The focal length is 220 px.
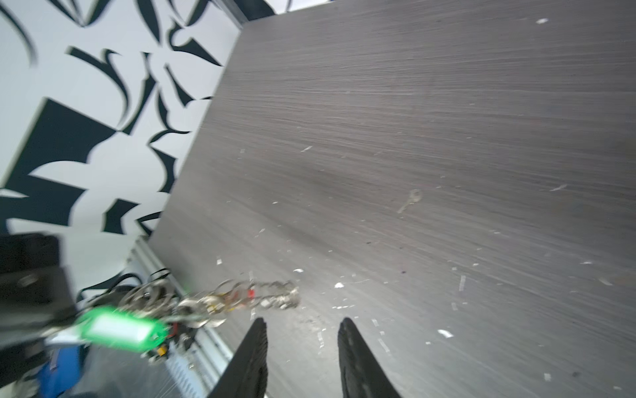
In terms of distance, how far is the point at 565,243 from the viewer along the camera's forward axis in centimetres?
22.5

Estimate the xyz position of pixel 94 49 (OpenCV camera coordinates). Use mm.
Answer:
(-493, -335, 523)

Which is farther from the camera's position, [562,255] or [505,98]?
[505,98]

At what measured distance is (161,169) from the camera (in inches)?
27.62

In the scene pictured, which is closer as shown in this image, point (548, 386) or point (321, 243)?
point (548, 386)

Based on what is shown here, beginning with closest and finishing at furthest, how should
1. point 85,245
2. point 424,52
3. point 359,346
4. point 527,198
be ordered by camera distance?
1. point 359,346
2. point 527,198
3. point 424,52
4. point 85,245

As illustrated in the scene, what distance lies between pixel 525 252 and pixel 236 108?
626mm

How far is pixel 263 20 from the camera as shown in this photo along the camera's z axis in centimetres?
65.3

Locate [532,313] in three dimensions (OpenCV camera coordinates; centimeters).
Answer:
(23.0, 10.6, 22.4)

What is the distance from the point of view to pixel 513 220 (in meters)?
0.250

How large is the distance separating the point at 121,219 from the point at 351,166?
2.255 ft

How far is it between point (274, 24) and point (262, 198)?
18.86 inches

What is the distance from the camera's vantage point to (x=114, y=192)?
0.628 meters

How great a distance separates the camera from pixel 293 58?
53.5 centimetres

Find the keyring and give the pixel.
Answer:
[240, 297]

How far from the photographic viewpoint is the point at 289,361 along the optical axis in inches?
13.51

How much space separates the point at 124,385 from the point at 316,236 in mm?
598

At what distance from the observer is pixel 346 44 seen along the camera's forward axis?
0.454m
